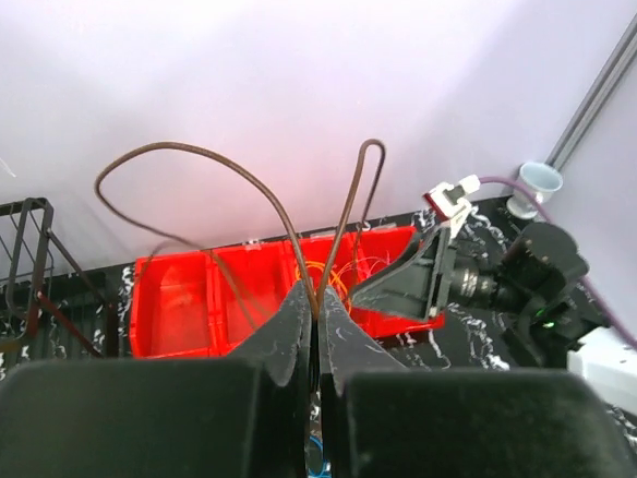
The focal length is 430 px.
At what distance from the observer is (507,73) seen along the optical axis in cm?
68.2

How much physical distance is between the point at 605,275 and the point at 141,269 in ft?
2.809

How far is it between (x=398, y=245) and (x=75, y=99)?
551 mm

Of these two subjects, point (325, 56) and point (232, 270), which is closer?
point (325, 56)

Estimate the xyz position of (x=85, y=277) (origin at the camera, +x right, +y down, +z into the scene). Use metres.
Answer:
(-0.320, 0.053, 0.585)

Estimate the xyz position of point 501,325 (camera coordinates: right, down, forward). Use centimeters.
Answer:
(32.2, 15.3, 74.2)

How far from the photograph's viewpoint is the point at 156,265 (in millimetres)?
699

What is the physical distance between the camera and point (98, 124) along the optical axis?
55.2 centimetres

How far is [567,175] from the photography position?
872 mm

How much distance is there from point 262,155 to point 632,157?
643mm

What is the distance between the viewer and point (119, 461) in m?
0.030

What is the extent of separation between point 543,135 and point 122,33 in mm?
756

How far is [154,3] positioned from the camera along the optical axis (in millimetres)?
463

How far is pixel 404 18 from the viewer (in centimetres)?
55.9

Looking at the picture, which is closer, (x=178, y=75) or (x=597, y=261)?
(x=178, y=75)

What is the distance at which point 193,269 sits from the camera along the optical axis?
72.2 centimetres

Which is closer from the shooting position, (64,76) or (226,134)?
(64,76)

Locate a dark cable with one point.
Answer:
[196, 151]
